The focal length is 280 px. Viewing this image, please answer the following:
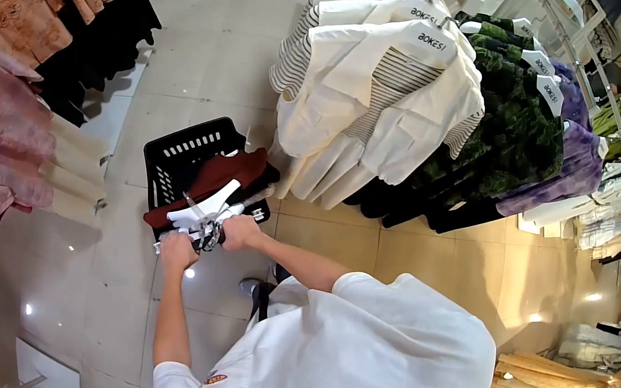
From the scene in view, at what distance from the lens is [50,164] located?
69.4 centimetres

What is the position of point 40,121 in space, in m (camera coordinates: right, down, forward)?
(-0.888, -0.238, 0.585)

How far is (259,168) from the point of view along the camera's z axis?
741mm

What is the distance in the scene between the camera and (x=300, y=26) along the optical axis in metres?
0.461

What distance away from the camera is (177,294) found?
476 millimetres

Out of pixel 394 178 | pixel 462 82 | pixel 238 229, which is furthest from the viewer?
pixel 394 178

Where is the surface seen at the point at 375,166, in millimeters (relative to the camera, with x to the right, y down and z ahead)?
(185, -75, 781)

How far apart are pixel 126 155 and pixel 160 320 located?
51.15 inches

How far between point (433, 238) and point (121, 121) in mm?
2083

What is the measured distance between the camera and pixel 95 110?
1301 mm

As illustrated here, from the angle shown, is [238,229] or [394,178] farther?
[394,178]

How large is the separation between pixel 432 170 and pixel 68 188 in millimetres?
1468

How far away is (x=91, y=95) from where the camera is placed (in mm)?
1307

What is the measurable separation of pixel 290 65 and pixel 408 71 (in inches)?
8.85

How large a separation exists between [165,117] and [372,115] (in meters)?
1.318

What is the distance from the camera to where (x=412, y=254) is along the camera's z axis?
1672 mm

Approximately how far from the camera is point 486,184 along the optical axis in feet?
2.594

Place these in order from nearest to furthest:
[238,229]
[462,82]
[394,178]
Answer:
[462,82] → [238,229] → [394,178]

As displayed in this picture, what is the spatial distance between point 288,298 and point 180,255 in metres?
0.253

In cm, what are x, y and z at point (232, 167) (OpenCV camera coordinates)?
(-22.1, -7.6, 77.6)

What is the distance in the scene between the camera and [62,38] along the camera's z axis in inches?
25.38
